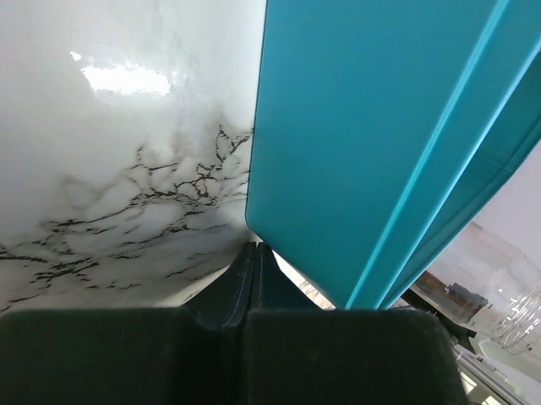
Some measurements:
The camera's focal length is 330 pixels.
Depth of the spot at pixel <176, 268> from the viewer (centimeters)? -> It's about 12.1 centimeters away.
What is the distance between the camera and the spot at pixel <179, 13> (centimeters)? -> About 7.0 centimeters from the camera.
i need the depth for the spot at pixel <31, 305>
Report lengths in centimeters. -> Estimated at 8.7 centimeters.
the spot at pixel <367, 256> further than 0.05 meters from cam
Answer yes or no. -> yes
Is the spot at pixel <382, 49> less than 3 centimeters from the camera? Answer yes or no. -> no
